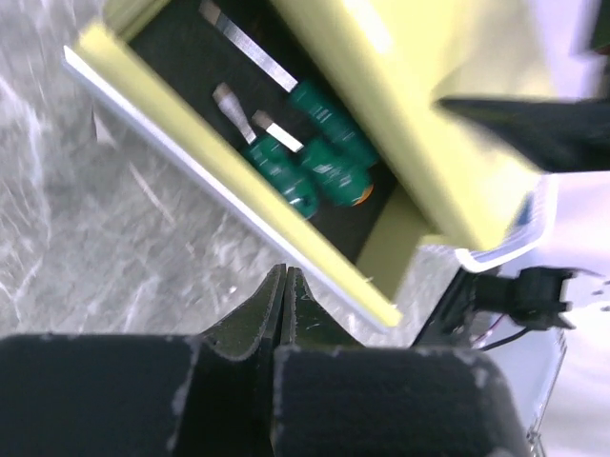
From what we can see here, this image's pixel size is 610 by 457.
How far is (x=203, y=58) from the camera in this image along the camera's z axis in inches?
8.84

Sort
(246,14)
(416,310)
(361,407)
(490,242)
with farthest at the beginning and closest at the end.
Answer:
(416,310)
(490,242)
(246,14)
(361,407)

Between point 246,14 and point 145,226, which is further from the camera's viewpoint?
point 145,226

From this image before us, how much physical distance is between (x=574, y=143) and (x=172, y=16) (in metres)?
0.23

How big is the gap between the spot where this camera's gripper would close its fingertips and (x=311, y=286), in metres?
0.25

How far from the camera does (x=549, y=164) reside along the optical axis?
20.6 centimetres

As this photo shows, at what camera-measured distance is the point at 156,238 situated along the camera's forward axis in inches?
11.37

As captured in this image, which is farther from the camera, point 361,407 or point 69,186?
point 69,186

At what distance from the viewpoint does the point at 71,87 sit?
0.817 feet

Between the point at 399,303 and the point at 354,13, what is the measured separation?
0.40 metres

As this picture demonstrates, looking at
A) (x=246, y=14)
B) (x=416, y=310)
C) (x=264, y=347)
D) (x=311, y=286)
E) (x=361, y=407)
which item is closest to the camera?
(x=361, y=407)

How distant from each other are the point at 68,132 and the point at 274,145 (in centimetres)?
14.3

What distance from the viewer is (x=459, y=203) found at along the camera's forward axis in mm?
242

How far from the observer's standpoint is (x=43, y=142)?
0.24 metres

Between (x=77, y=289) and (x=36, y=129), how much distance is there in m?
0.11

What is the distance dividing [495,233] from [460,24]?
5.51 inches

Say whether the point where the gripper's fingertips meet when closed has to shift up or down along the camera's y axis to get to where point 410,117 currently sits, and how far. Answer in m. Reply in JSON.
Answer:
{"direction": "up", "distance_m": 0.079}

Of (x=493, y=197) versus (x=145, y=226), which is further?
(x=145, y=226)

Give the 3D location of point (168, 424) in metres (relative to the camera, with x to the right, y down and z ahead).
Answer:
(-0.011, 0.016, 0.030)

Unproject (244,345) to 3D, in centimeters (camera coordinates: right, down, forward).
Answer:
(-1.2, 2.3, 7.4)

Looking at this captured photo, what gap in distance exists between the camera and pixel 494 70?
0.763 feet

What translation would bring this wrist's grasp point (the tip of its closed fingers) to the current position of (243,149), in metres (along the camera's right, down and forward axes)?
(-0.031, -0.068, 0.083)

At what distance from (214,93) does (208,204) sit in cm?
11.3

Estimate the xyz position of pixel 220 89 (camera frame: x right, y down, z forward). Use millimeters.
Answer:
(-50, -86, 225)

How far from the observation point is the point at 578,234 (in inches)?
29.63

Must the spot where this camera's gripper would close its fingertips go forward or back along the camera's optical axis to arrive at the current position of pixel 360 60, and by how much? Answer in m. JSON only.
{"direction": "forward", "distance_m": 0.034}

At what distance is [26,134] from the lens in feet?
0.77
